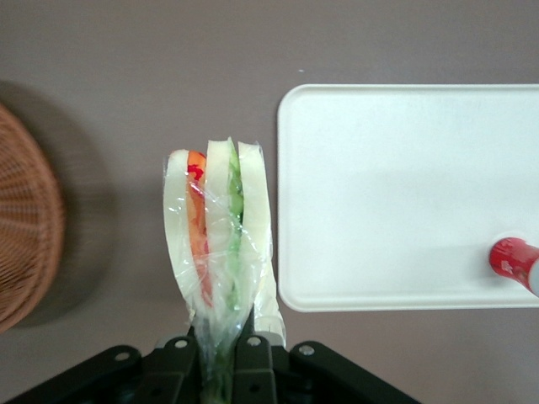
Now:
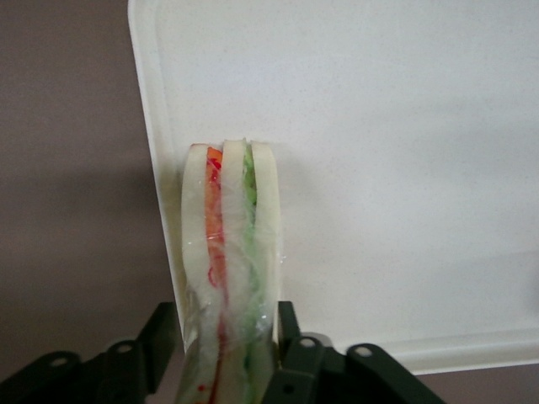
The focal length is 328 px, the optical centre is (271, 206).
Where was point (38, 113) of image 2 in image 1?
hidden
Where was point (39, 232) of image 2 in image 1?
hidden
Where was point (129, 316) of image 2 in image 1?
hidden
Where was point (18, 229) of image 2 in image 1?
hidden
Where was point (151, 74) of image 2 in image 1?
[281, 138]
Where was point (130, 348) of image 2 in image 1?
on the gripper
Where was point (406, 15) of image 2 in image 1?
[410, 121]
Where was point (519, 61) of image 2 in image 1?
[465, 148]
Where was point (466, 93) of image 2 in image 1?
[438, 161]
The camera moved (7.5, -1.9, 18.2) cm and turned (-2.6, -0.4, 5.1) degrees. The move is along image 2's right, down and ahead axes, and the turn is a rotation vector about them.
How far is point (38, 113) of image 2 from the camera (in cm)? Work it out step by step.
Same point in image 1: hidden, so can't triangulate
Estimated depth ≈ 19.1 cm
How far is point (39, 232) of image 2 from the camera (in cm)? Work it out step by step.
Same point in image 1: hidden, so can't triangulate
Estimated depth ≈ 20.6 cm
